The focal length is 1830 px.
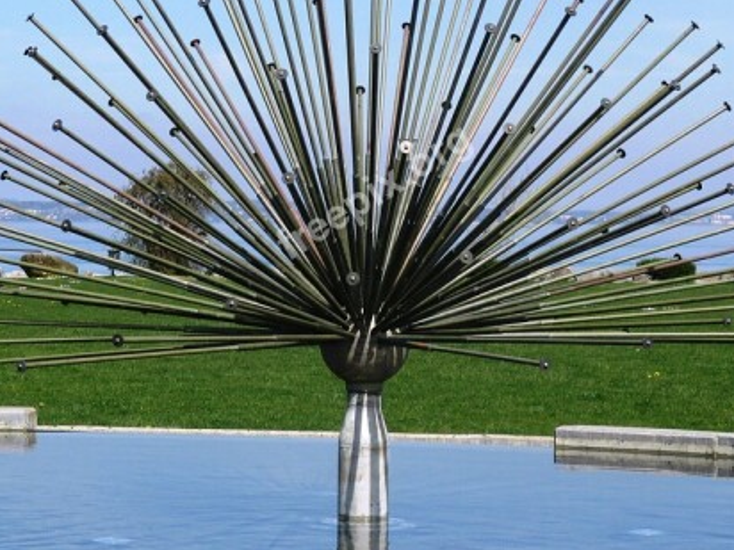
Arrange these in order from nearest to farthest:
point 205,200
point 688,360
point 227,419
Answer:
point 205,200
point 227,419
point 688,360

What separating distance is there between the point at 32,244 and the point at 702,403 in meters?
10.2

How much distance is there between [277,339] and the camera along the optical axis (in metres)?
8.93

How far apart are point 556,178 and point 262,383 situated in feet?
35.2

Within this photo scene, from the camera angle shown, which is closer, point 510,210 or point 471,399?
point 510,210

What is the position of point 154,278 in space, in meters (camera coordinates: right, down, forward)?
(-1.02, 0.02, 8.82)

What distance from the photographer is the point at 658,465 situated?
1231 cm

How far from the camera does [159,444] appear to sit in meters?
13.0

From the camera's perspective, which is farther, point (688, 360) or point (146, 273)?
point (688, 360)

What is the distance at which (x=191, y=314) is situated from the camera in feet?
29.6

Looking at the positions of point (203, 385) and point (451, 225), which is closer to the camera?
point (451, 225)

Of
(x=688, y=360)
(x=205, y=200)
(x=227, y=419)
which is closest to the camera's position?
(x=205, y=200)

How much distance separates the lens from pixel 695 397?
1790 centimetres

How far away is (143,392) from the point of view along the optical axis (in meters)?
18.4

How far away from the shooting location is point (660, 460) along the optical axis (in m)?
12.5

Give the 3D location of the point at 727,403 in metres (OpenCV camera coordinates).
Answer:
(3.46, 1.23, 17.41)

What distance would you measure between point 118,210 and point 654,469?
4.92m

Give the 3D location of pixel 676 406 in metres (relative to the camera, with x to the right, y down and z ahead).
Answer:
(2.94, 1.25, 17.30)

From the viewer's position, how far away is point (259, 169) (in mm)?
8728

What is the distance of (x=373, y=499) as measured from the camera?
919cm

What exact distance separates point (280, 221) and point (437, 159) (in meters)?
0.82

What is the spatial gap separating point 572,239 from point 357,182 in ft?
3.50

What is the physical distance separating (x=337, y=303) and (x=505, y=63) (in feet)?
4.69
